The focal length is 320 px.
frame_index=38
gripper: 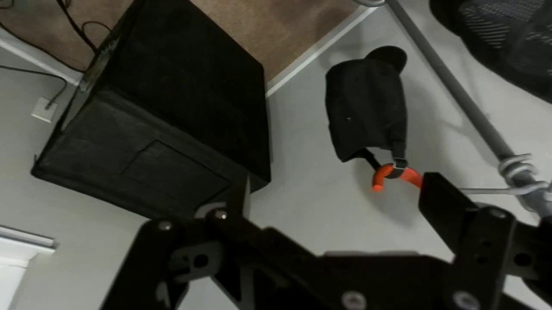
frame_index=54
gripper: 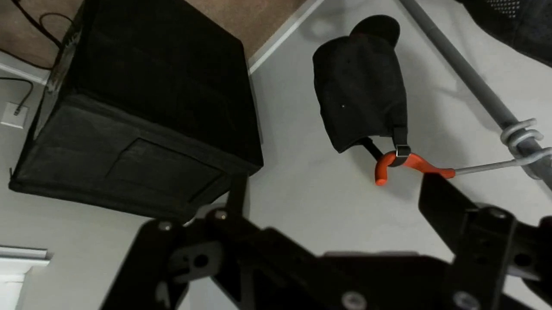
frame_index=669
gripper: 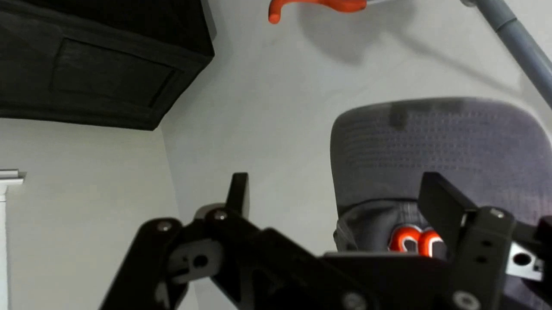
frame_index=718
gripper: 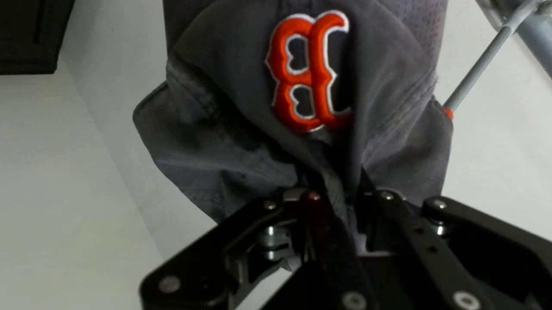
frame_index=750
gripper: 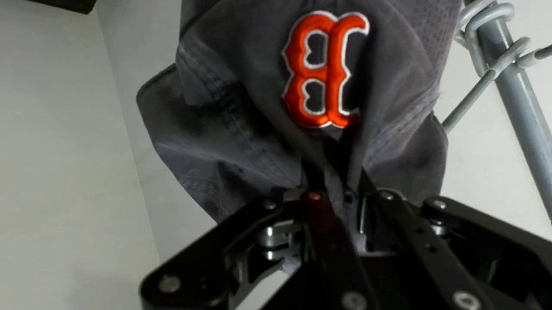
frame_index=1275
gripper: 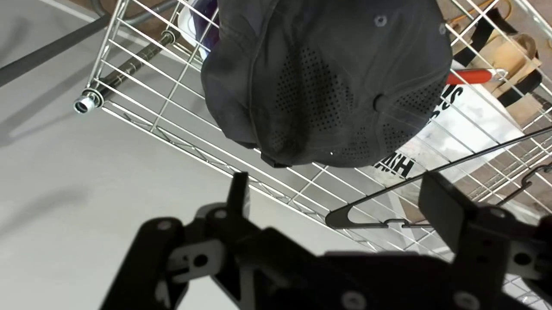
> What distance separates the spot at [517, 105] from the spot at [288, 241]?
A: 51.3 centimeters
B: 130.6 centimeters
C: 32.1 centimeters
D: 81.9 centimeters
D: 81.9 centimeters
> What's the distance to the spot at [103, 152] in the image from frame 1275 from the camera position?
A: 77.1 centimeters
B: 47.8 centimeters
A: 77.1 centimeters
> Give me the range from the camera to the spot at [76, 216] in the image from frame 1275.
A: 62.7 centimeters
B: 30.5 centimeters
A: 62.7 centimeters
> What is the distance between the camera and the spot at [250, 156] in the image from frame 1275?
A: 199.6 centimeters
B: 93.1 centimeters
B: 93.1 centimeters
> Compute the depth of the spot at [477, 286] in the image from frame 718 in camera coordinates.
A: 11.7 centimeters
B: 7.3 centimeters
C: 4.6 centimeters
B: 7.3 centimeters
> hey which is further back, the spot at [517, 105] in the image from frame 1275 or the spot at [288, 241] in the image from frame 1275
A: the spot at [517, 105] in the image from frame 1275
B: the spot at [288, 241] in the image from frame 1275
A: the spot at [517, 105] in the image from frame 1275
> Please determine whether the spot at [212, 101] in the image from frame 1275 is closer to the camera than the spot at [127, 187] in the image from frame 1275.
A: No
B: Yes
B: Yes
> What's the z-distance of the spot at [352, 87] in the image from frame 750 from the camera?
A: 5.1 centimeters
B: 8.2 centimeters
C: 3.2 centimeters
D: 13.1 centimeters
D: 13.1 centimeters
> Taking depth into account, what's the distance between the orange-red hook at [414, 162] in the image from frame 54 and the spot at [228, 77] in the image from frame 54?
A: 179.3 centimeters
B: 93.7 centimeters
B: 93.7 centimeters
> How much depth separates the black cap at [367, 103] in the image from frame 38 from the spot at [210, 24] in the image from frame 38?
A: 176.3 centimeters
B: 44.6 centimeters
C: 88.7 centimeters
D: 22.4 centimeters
C: 88.7 centimeters
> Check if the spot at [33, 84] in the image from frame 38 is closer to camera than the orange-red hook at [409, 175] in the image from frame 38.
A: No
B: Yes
A: No
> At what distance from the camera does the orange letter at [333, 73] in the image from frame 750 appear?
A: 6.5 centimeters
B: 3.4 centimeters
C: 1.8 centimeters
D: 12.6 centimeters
D: 12.6 centimeters
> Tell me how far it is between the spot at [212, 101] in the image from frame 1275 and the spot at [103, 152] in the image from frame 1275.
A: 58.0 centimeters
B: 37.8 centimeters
A: 58.0 centimeters
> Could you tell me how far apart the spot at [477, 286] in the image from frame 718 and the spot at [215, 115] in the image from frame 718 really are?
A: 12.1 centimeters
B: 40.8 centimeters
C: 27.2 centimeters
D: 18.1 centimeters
A: 12.1 centimeters
